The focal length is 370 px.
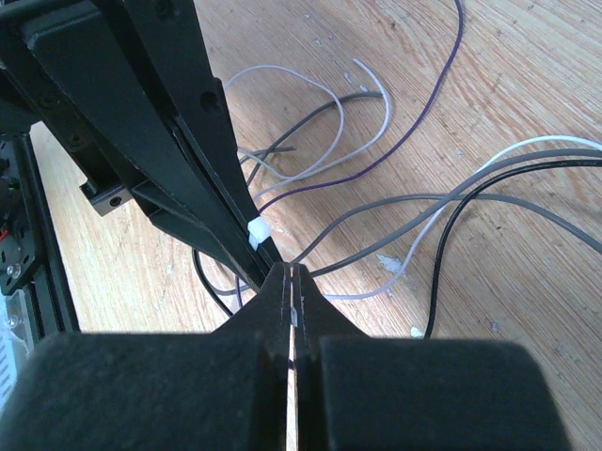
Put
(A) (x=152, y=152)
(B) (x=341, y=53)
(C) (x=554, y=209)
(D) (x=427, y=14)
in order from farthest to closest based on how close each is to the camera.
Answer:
(B) (x=341, y=53) → (D) (x=427, y=14) → (C) (x=554, y=209) → (A) (x=152, y=152)

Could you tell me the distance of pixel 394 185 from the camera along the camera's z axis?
199mm

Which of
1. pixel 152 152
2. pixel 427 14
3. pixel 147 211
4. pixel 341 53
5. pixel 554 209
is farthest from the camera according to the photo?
pixel 341 53

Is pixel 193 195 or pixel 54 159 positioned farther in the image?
pixel 54 159

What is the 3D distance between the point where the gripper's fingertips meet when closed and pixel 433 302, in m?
0.075

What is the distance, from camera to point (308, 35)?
0.821 feet

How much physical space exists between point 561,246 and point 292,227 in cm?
13.7

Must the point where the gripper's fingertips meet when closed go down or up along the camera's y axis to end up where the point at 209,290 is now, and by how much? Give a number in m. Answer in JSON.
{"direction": "down", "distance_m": 0.024}

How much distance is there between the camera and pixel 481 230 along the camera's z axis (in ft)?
0.567

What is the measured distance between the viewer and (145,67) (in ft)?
0.417

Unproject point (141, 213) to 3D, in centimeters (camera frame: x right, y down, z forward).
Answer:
(-13.4, -1.2, 30.4)

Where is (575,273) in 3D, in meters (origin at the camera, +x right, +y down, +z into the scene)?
(0.113, 0.019, 0.152)

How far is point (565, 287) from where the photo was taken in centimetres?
15.2

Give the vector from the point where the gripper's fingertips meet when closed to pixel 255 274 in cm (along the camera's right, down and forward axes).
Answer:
(-1.4, 0.1, 0.1)

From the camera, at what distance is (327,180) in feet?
0.723

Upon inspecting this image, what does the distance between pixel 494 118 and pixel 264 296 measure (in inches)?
5.82

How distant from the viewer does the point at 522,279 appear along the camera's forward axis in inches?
6.33

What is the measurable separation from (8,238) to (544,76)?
0.486 metres

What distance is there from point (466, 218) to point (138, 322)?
0.792 ft

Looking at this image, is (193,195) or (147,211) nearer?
(193,195)

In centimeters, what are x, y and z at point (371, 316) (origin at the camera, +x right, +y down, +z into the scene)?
(3.5, 4.6, 19.2)

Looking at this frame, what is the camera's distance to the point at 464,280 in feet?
0.566

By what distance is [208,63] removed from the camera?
135mm

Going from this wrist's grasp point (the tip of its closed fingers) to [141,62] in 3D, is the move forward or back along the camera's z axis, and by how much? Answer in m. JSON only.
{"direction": "back", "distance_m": 0.023}

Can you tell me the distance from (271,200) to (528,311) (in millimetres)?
153

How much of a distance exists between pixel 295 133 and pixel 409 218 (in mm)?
95

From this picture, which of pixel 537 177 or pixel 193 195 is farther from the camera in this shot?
pixel 537 177
